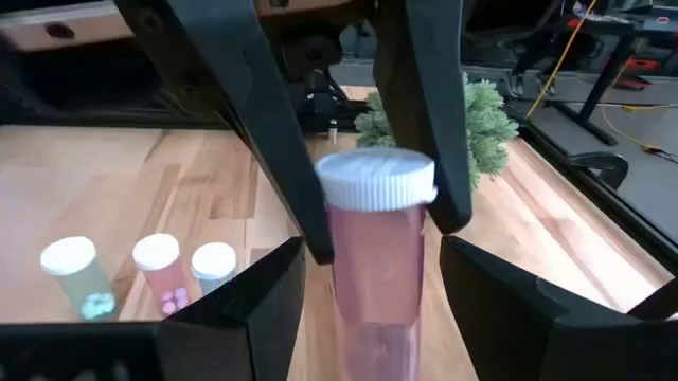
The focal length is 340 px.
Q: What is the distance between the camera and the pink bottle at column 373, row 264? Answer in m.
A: That's 0.087 m.
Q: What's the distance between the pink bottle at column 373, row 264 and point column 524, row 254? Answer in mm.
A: 307 mm
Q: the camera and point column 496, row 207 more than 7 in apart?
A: yes
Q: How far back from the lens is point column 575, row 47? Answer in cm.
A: 232.6 cm.
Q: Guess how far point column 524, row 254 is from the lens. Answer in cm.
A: 33.9 cm, roughly.
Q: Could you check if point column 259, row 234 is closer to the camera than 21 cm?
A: no
